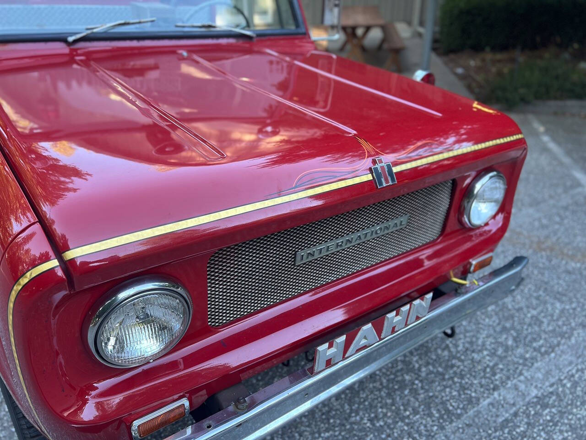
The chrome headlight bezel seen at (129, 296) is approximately 0.2 metres in width.
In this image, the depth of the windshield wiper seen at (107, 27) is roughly 2.3 metres.
